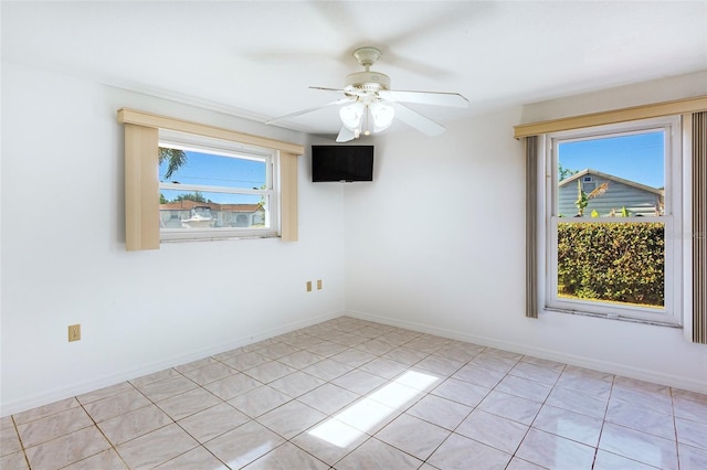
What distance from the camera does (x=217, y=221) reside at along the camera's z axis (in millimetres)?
3379

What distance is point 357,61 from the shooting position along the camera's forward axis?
223 centimetres

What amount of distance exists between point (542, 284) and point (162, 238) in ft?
10.6

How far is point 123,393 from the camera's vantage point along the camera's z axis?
250 cm

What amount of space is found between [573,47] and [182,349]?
353 centimetres

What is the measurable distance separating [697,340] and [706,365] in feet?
0.61

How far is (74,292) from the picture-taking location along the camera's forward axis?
248cm

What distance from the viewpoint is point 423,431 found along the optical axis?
2.04m

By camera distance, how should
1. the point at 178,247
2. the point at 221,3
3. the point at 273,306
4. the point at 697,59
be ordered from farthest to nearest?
the point at 273,306 > the point at 178,247 > the point at 697,59 > the point at 221,3

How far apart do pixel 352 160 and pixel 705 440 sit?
343 centimetres

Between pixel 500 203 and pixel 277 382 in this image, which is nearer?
pixel 277 382

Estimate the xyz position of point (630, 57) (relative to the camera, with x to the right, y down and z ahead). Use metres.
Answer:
(1.70, -1.09, 2.23)

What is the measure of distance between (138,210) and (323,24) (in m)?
1.88

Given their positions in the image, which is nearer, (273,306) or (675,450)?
(675,450)

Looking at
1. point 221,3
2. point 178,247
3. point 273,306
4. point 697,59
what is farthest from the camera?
point 273,306

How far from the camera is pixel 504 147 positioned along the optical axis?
326 centimetres

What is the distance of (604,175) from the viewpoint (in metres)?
2.88

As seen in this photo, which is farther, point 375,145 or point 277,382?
point 375,145

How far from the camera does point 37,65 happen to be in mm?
2277

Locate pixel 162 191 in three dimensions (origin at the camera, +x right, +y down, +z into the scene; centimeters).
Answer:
(-158, -36, 300)

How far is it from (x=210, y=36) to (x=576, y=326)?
10.9 feet

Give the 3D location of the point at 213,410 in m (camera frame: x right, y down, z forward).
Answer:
(-0.87, 1.10, 2.25)

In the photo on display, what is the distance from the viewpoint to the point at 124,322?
2707 millimetres
